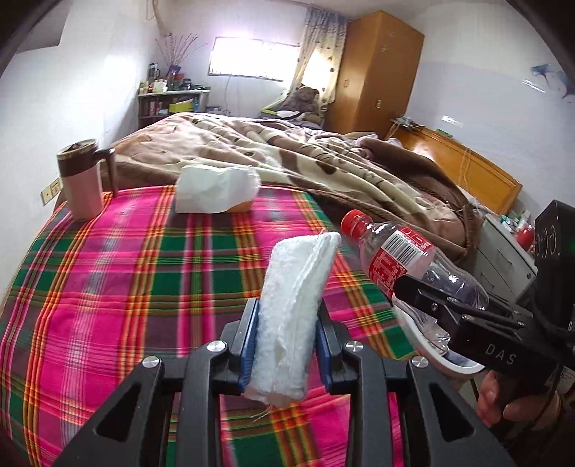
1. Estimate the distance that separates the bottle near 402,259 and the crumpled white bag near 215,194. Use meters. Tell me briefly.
Best guess: 0.283 m.
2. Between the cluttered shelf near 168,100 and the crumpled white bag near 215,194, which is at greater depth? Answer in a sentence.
My answer is the cluttered shelf.
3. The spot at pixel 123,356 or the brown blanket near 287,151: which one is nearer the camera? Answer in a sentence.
The nearer one is the spot at pixel 123,356.
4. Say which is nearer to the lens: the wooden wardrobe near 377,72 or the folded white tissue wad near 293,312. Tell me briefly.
The folded white tissue wad, I think.
